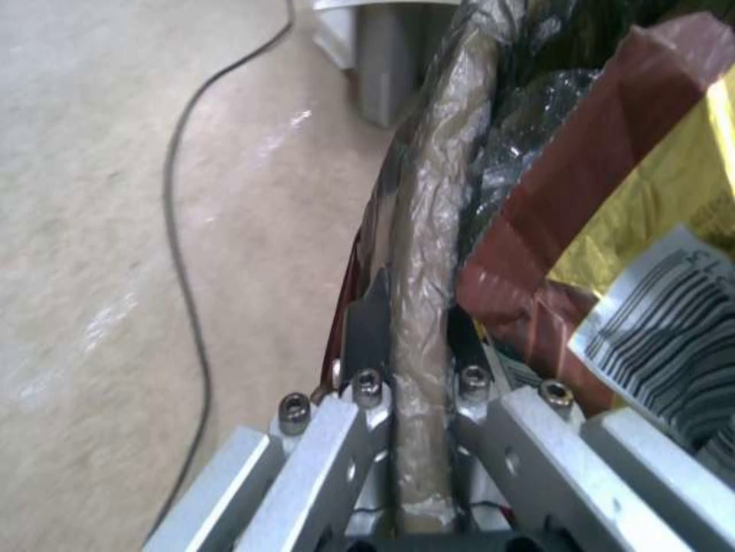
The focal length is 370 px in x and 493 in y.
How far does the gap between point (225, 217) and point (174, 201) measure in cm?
7.9

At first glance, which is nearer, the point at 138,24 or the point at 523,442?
the point at 523,442

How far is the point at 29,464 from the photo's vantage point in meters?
0.37

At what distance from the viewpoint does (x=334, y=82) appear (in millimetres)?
672

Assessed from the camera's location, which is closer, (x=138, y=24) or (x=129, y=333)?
(x=129, y=333)

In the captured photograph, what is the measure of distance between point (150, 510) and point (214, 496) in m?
0.36

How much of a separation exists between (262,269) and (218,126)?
0.789 ft

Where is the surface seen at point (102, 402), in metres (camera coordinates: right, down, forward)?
(-0.284, 0.099, 0.399)

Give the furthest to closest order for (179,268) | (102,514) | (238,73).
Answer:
(238,73)
(179,268)
(102,514)

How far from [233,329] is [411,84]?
0.42 meters

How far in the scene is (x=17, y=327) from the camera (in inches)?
17.02

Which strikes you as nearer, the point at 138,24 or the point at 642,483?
the point at 642,483

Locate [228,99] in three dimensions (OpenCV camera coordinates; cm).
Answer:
(-23.7, -23.4, 64.0)

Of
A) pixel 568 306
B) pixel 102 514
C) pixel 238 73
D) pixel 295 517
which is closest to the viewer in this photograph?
pixel 295 517

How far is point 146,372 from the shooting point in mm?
419

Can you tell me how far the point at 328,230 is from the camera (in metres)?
0.52

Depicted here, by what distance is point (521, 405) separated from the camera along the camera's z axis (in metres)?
0.09

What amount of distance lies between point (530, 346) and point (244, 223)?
0.46 m

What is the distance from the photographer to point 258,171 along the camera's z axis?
565mm

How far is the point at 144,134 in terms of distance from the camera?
0.59 metres

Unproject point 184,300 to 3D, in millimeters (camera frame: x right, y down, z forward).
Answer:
(-225, 18, 461)

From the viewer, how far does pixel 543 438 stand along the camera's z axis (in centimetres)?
8.0

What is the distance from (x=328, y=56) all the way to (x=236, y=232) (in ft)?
1.14
